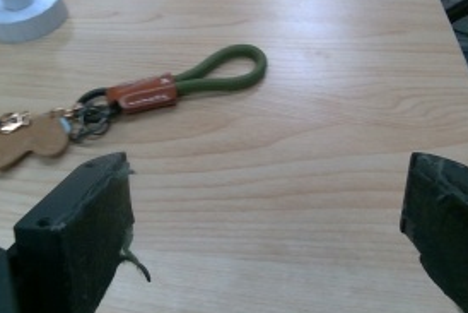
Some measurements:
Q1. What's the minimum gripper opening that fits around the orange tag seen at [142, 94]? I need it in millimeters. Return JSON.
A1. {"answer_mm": 18}

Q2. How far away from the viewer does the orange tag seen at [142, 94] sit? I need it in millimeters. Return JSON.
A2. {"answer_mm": 211}

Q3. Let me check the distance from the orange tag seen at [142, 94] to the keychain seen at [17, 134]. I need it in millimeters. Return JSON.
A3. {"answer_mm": 71}

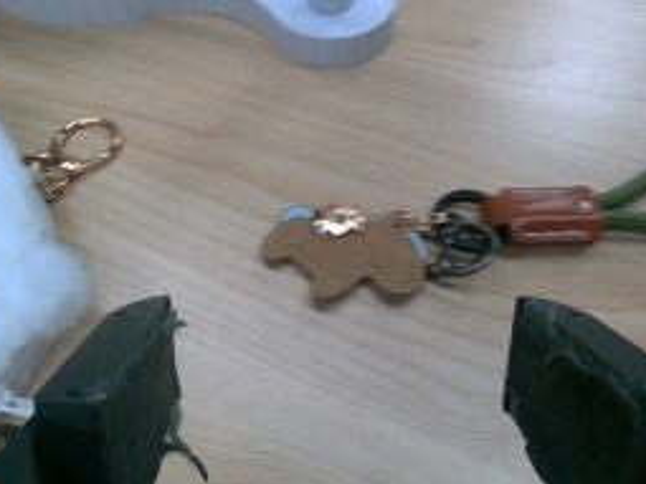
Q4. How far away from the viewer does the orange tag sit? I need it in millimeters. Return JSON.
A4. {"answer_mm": 192}

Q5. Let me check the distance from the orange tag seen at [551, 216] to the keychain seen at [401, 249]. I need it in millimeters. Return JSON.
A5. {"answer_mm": 53}

